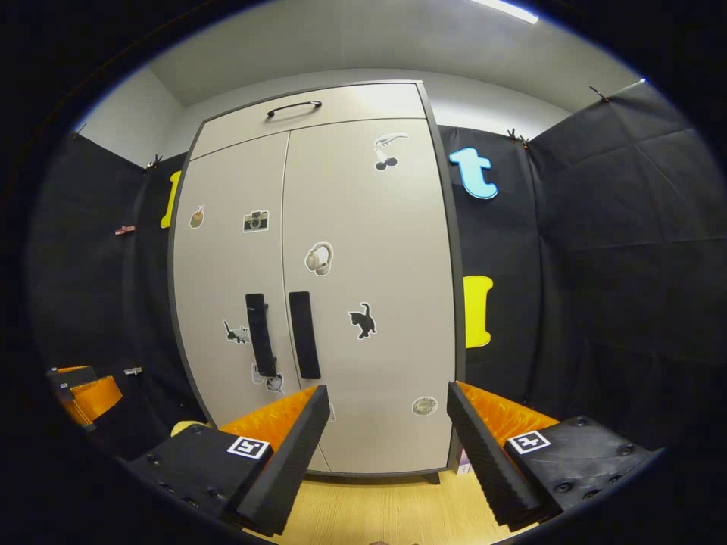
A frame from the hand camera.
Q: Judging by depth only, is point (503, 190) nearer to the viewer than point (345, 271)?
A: no
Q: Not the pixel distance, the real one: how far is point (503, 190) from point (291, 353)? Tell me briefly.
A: Measured point to point, point (503, 190) and point (291, 353) are 42.0 inches apart.
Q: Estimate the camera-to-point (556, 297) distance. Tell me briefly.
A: The range from the camera to point (556, 297) is 29.6 inches.
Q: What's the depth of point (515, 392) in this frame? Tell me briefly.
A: Relative to the camera, point (515, 392) sits at a depth of 32.8 inches.
